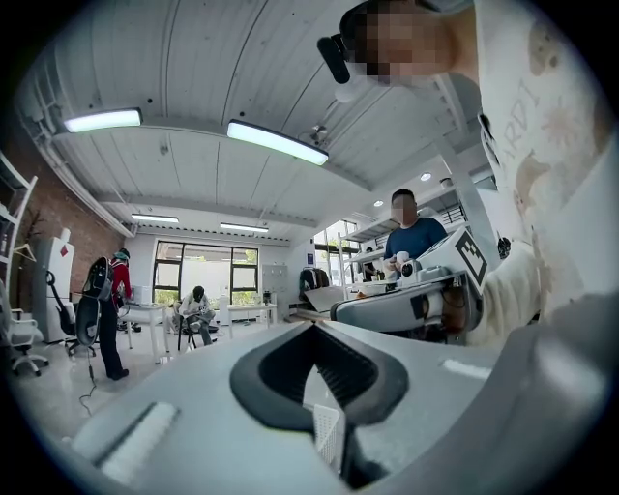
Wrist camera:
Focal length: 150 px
The distance from the camera to pixel (346, 193) minus the distance to pixel (321, 160) comes out to 130 cm.
Along the camera's viewing axis, pixel (440, 196) is 129 cm out.
Taking pixel (365, 229) as the reference, pixel (214, 201) is farther away by 51 cm.
The range from the camera to pixel (311, 114) is 134 cm.
The estimated distance from pixel (374, 171) to pixel (440, 196) is 135 cm.
